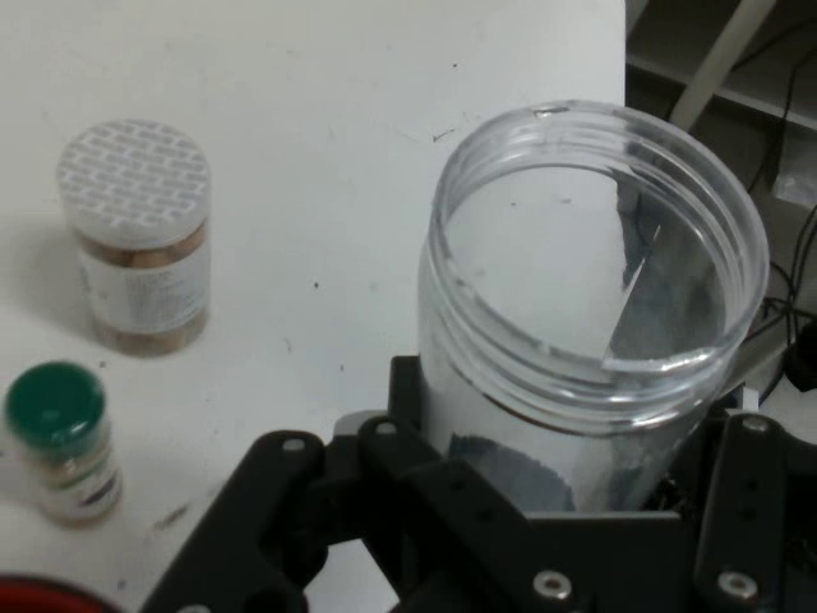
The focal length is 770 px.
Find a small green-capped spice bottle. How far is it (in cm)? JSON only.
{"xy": [58, 424], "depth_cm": 29.6}
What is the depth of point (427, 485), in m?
0.12
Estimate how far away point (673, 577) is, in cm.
10.5
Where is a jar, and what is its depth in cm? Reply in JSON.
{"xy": [132, 178], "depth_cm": 34.4}
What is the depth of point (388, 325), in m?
0.47
